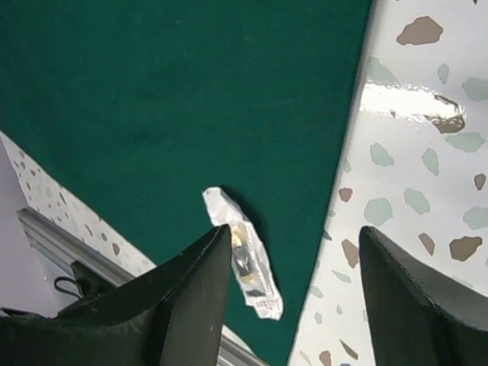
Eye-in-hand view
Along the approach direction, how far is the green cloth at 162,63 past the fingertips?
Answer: 177 mm.
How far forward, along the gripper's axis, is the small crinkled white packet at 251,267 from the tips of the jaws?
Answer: 76 mm.
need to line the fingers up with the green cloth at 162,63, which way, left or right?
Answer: Left.
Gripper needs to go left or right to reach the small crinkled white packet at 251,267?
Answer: Left.
